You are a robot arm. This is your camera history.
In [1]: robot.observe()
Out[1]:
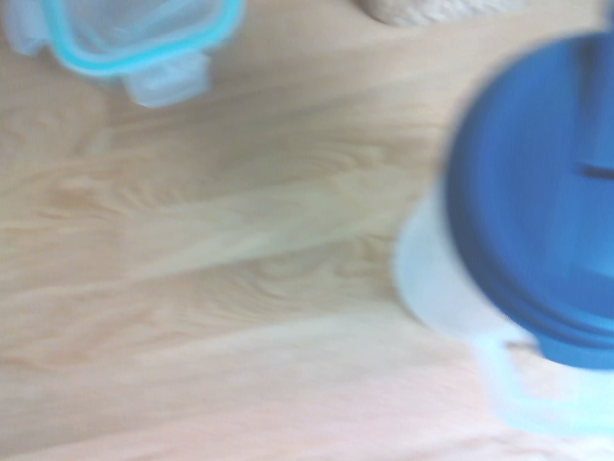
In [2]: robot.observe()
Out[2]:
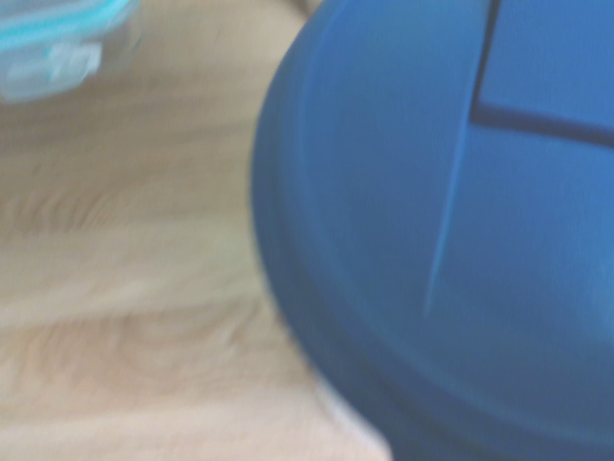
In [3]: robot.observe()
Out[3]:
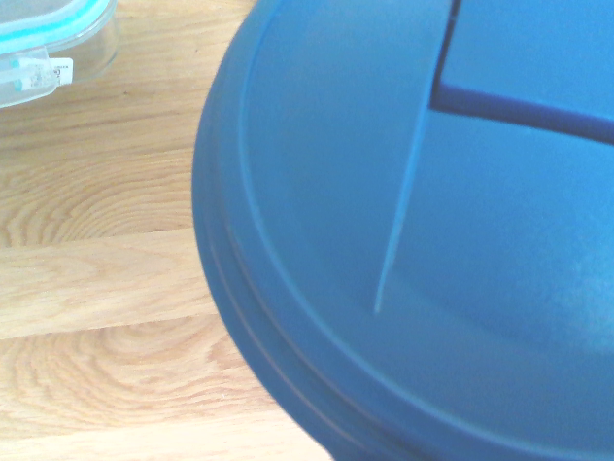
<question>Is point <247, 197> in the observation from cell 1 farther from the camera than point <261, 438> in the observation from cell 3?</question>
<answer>yes</answer>
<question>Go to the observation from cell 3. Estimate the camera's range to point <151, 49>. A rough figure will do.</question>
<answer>around 37cm</answer>
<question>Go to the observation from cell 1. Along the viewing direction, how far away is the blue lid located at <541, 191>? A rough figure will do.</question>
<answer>around 21cm</answer>
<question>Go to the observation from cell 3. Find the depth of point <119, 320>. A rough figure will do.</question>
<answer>around 31cm</answer>
